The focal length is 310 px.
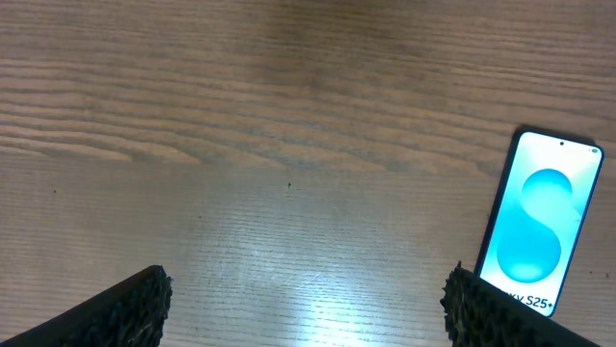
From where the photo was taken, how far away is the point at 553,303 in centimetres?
27.9

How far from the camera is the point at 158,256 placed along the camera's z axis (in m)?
0.279

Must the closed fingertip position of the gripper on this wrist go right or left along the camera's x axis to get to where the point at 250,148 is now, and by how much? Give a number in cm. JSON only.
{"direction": "left", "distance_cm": 5.0}

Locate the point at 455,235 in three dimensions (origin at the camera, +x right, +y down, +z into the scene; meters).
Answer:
(0.130, 0.055, 0.278)

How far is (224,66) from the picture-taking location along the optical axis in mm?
263

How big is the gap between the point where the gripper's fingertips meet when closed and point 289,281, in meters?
0.198

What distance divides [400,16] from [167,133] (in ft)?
0.723

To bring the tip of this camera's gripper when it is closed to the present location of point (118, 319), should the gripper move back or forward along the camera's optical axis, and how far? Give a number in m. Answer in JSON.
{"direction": "back", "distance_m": 0.024}

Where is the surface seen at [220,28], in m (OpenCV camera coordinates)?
(-0.075, -0.121, 0.260)

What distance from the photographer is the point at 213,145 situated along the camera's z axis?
0.269m

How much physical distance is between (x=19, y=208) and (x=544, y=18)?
0.482 metres

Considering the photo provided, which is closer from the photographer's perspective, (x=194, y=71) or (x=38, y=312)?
(x=194, y=71)

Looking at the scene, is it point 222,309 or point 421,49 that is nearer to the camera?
point 421,49

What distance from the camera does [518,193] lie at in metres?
0.267

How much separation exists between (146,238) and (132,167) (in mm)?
64

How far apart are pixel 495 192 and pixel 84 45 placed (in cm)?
37.5

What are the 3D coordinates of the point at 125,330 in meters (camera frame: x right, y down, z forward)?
(-0.045, 0.038, 0.075)

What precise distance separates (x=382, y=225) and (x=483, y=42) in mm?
177

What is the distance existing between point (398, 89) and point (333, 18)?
80 mm

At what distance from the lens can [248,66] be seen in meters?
0.263

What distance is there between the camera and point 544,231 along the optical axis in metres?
0.270

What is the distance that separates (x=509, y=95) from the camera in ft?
0.874

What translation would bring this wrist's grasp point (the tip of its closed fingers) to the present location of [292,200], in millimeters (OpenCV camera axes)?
(-15, -10, 179)

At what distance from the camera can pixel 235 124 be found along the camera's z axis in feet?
0.878
